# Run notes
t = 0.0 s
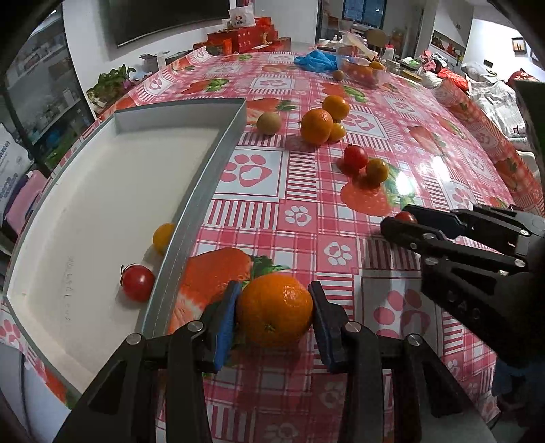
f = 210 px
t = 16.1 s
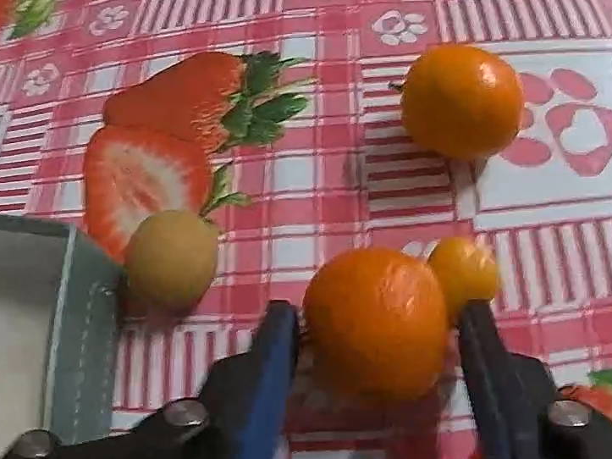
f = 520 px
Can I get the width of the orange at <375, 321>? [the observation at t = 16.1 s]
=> 1.2 in
